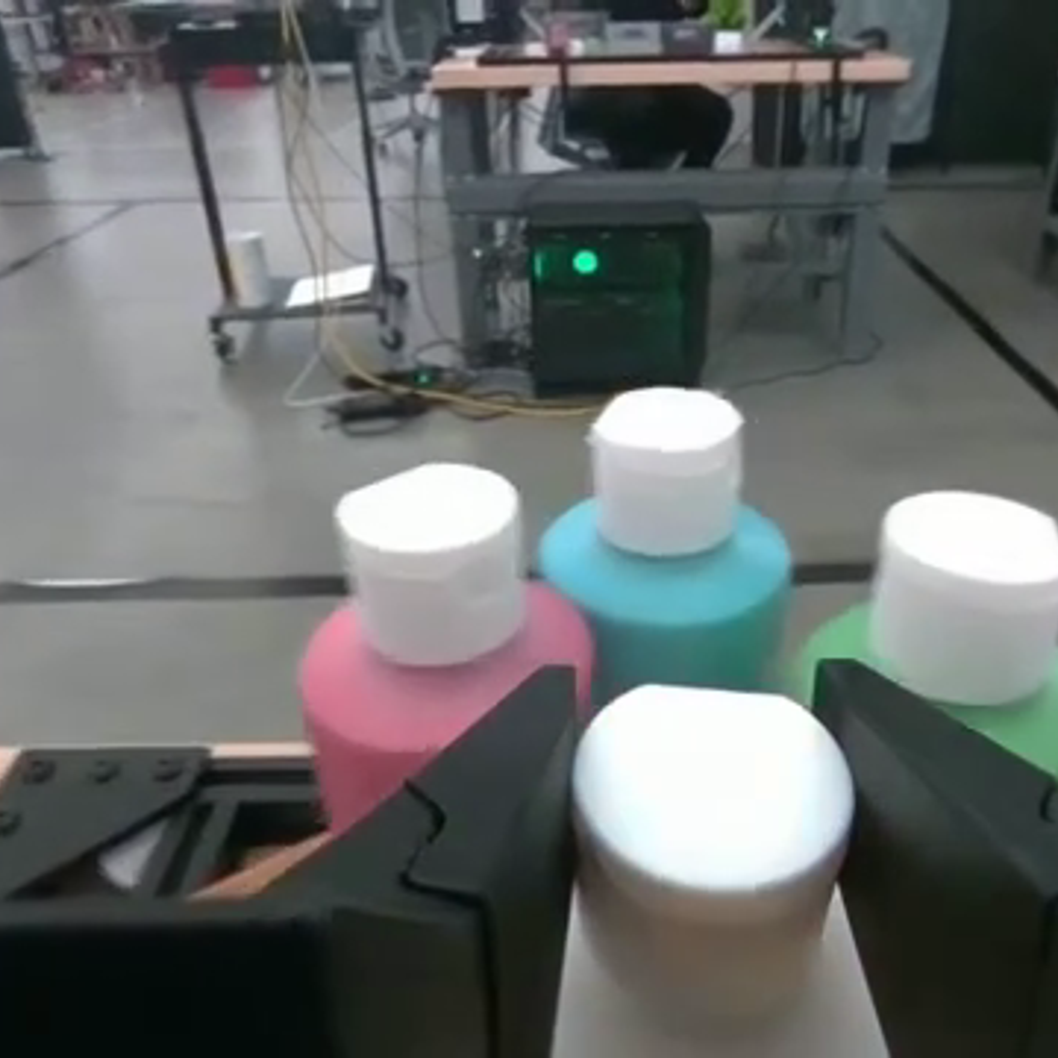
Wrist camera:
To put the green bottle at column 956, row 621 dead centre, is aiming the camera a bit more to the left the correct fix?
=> no
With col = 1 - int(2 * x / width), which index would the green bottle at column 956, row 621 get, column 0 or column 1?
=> column 0
